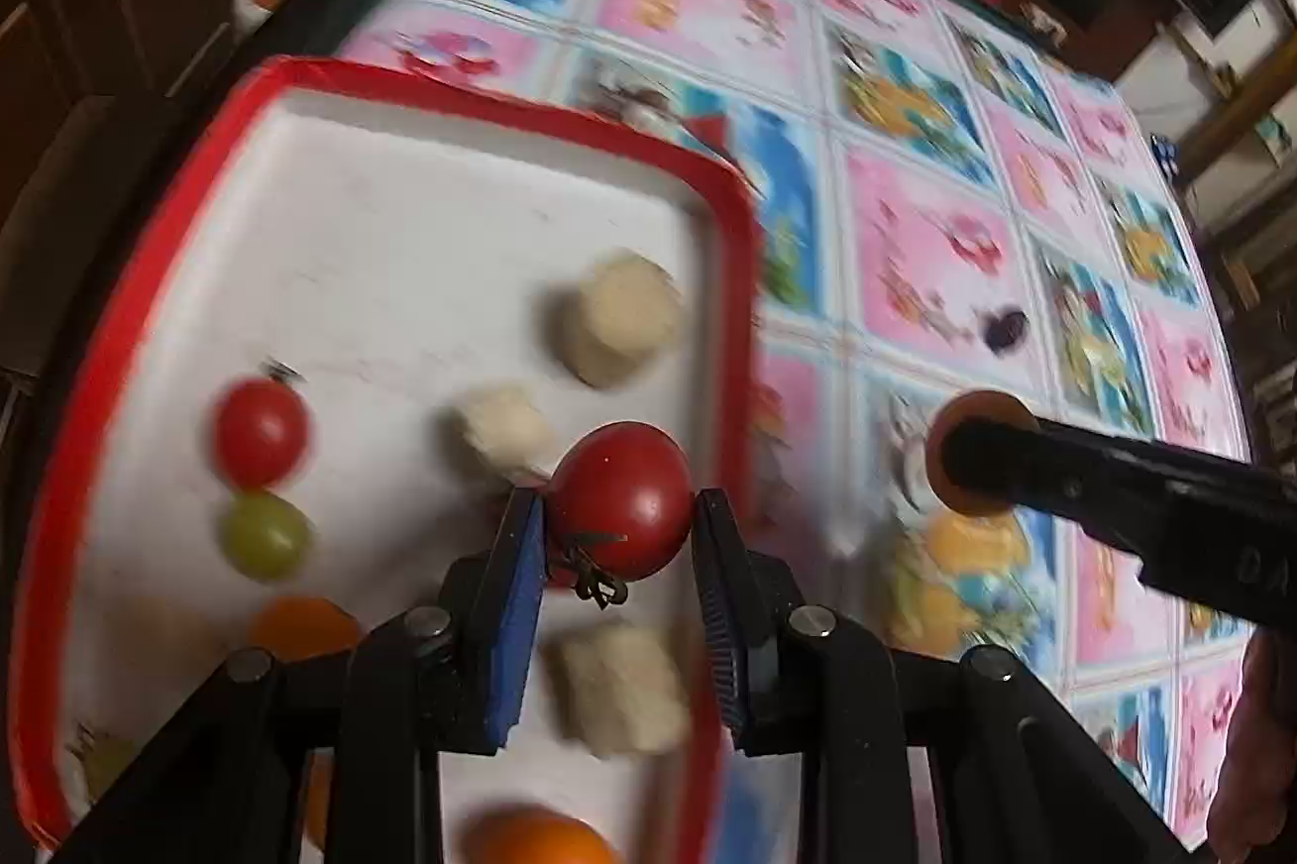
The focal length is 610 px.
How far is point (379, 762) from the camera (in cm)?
5.1
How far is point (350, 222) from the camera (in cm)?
20.3
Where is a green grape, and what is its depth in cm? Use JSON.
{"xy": [266, 535], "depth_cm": 13.7}
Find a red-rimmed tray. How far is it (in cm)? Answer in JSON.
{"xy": [389, 84], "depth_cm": 20.5}
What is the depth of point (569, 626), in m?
0.166
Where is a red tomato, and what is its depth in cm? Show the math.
Location: (622, 500)
Opposite edges: (565, 456), (687, 537)
Span in the image = √((687 - 565)² + (537 - 456)²) = 146 px
Real span ≈ 2.8 cm
Depth = focal length × real span / span in the image = 610 × 2.8 / 146 = 11.7 cm
